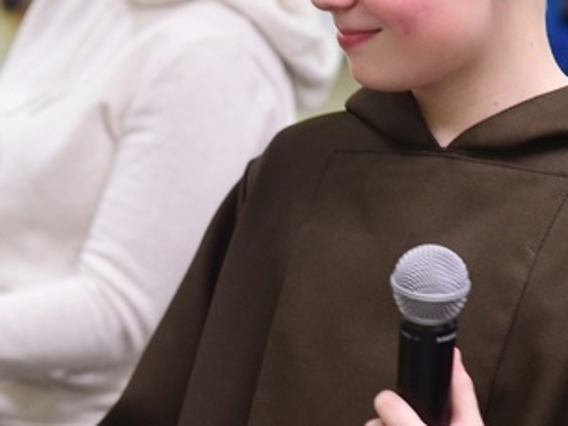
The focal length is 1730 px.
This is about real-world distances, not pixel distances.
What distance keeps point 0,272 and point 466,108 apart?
3.08 feet

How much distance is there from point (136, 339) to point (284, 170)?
578 millimetres

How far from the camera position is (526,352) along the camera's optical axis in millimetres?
1538

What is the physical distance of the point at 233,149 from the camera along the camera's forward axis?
7.28ft

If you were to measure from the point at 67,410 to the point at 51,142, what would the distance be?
37cm

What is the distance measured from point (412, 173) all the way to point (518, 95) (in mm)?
120

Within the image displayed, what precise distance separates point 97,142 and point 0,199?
17 centimetres

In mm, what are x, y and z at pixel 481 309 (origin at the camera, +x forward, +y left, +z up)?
(1555, -174, -86)

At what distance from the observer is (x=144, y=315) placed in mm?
2244

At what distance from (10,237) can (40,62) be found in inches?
11.2

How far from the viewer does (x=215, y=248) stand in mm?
1832

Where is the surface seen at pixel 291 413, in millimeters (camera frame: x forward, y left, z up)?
(1654, -7, -192)

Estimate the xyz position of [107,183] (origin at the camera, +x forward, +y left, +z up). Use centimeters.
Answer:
(228, 23, 4)

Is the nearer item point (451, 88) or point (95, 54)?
point (451, 88)

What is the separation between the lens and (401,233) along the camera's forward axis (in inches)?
63.8

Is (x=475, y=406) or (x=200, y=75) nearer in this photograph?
(x=475, y=406)

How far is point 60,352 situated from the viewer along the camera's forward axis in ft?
7.40

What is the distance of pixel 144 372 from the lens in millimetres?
1817

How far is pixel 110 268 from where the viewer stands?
223 centimetres

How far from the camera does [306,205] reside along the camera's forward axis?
172cm

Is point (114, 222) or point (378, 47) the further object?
point (114, 222)
